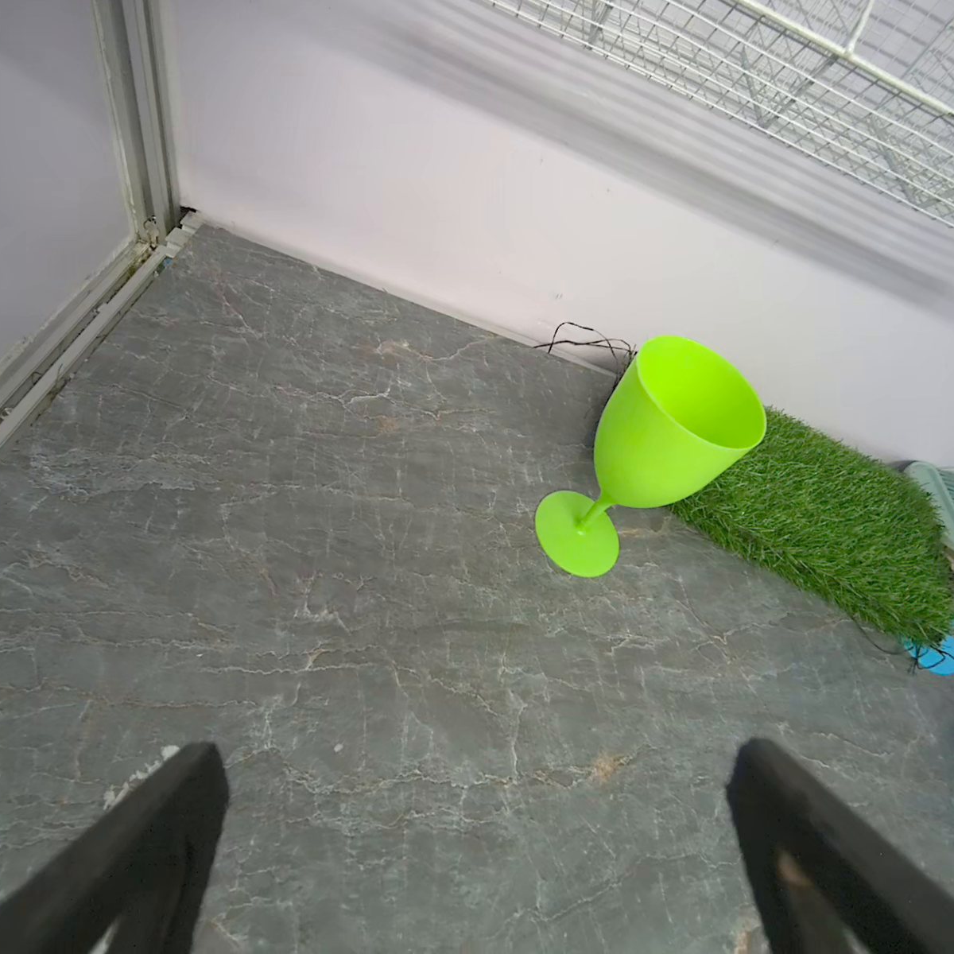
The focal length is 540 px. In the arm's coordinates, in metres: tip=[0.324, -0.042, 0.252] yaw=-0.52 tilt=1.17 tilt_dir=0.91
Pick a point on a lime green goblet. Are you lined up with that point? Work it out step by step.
Lime green goblet: at (673, 425)
Going straight down, the gripper lands at: (316, 876)
Offset right in the image ≈ 0.140 m
Offset up in the image ≈ 0.179 m
Image right, in the arm's axes = (cos(yaw), sin(yaw)) = (cos(-0.52), sin(-0.52)) = (0.868, -0.497)
Image up, in the arm's axes = (-sin(yaw), cos(yaw)) = (0.497, 0.868)
Move = offset right × image right + offset up × image up = 0.140 × (0.868, -0.497) + 0.179 × (0.497, 0.868) = (0.210, 0.086) m
New position = tip + move = (0.324, -0.042) + (0.210, 0.086) = (0.534, 0.044) m
Distance to move = √(0.210² + 0.086²) = 0.227 m
Lined up (within 0.02 m)? 0.227 ≥ 0.02, so no
